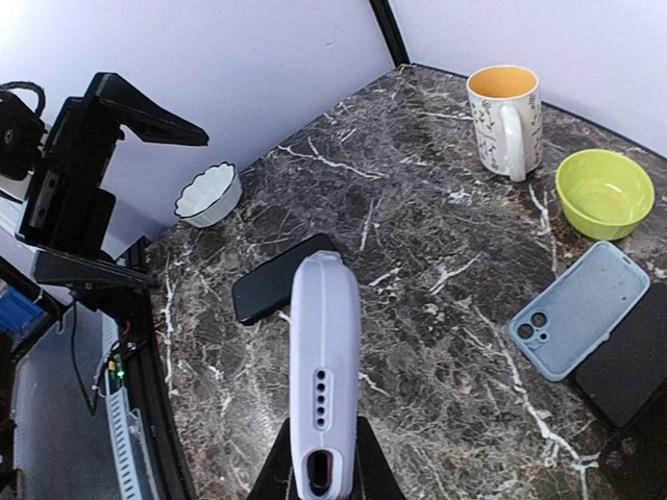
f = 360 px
Prompt: Out of the surface at <331, 103> and the surface at <245, 214>, which is closer in?
Response: the surface at <245, 214>

Prompt: Is the surface at <66, 465> further back in the scene than the surface at <577, 474>?
Response: yes

Prompt: Determine the distance from the surface at <245, 214> to the surface at <51, 82>. Round it.
Response: 18 in

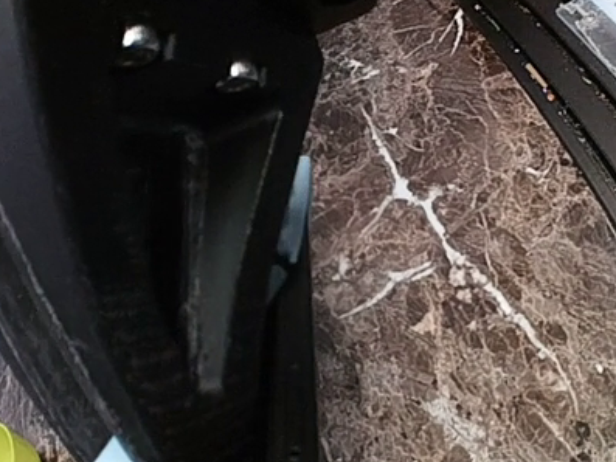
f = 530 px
Prompt: Out of the surface at <506, 134> and the surface at <140, 78>, which is closer in?
Response: the surface at <140, 78>

Prompt: Is the surface at <418, 30> further back in the scene than the surface at <587, 375>?
Response: yes

Prompt: Determine the distance from the surface at <140, 78> to the surface at <506, 134>. Round it.
Response: 13 in

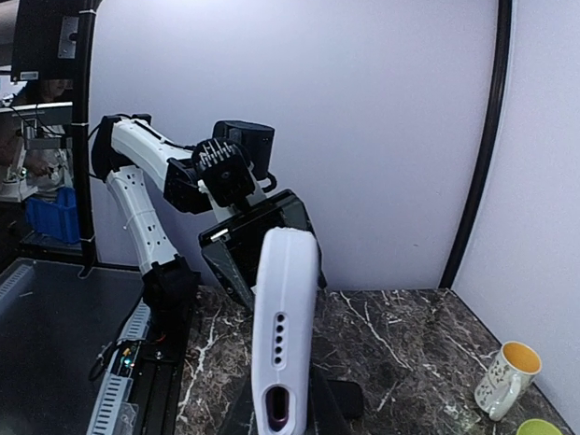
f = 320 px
Prompt: Is the surface at <370, 181> further back in the scene than the surface at <246, 343>?
Response: yes

Prompt: Determine the distance from the surface at <370, 181> to the surface at <246, 343>. Round it.
Response: 19 in

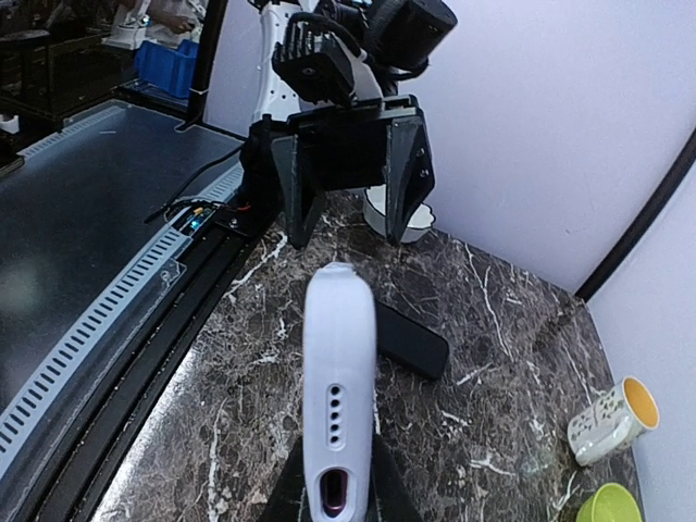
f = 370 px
Prompt: Is the surface at <95, 288> further back in the scene than the surface at <484, 45>?
Response: no

Prompt: Determine the distance from the surface at <579, 374> to the surface at <459, 104>. Round it.
Response: 21 in

